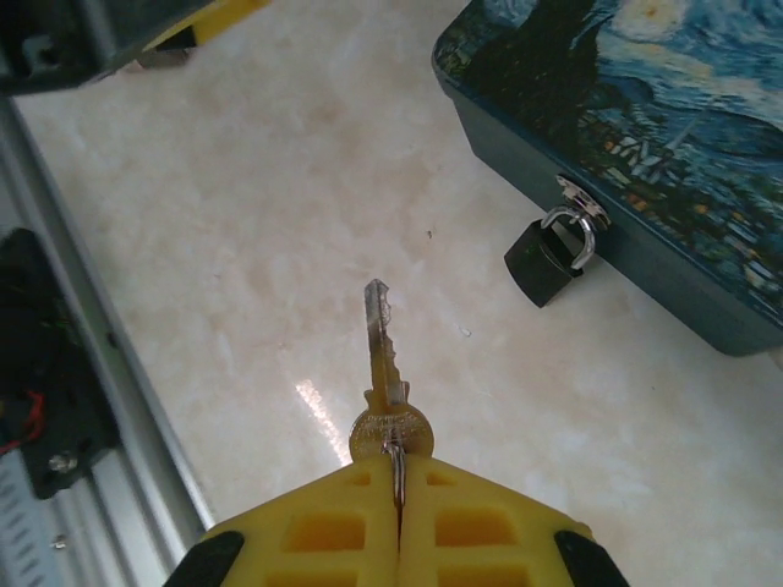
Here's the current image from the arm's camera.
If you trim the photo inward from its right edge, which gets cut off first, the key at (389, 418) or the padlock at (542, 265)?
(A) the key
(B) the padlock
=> (B)
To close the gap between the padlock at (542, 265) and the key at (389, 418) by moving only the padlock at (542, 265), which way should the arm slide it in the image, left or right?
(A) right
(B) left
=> (B)
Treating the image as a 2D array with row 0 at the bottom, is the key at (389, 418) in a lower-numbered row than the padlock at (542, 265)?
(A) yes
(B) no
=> (A)
